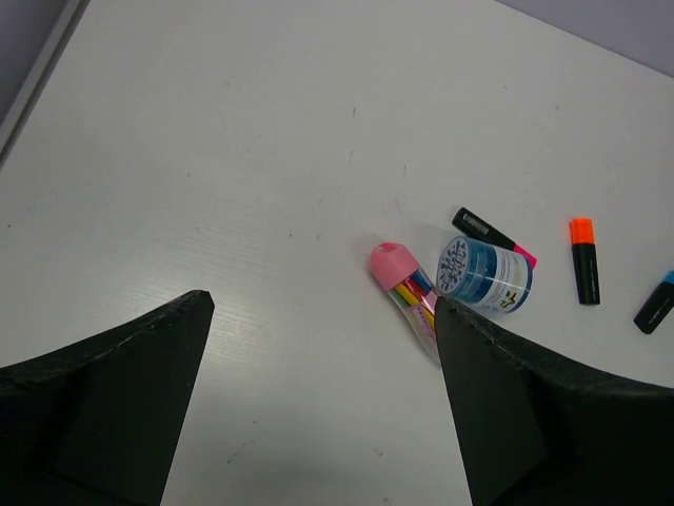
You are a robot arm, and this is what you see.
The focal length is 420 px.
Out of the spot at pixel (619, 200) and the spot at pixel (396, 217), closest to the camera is the spot at pixel (396, 217).
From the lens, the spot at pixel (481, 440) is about 102 millimetres away.
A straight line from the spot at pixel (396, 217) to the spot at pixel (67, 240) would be 315 millimetres long.
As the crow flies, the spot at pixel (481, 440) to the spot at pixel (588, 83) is 657 millimetres.
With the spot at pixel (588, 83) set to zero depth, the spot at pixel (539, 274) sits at -110 millimetres.
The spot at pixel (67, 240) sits 359 millimetres from the camera.
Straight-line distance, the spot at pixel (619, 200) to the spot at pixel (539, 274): 182 millimetres.
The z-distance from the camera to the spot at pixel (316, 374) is 384 millimetres.
